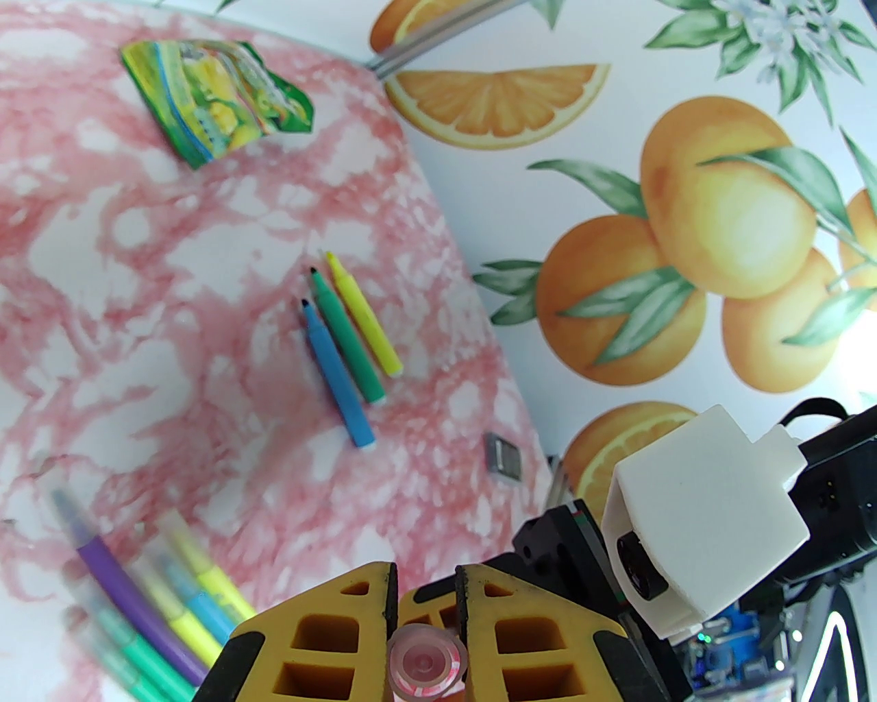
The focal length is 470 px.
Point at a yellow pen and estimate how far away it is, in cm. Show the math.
Pixel: (360, 310)
Endpoints: (327, 253), (398, 376)
Size in the image = sqrt((398 - 327)^2 + (376 - 253)^2) = 142 px
Physical size ≈ 12.0 cm
Depth = focal length * physical size / size in the image = 470 * 12.0 / 142 = 39.7 cm
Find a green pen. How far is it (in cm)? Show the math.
Pixel: (333, 312)
Endpoints: (311, 267), (378, 403)
Size in the image = sqrt((378 - 311)^2 + (403 - 267)^2) = 152 px
Physical size ≈ 11.9 cm
Depth = focal length * physical size / size in the image = 470 * 11.9 / 152 = 36.8 cm
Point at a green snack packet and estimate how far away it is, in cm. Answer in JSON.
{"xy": [214, 99], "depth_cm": 27.2}
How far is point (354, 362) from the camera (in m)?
0.36
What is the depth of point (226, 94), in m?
0.28
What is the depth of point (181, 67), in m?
0.25
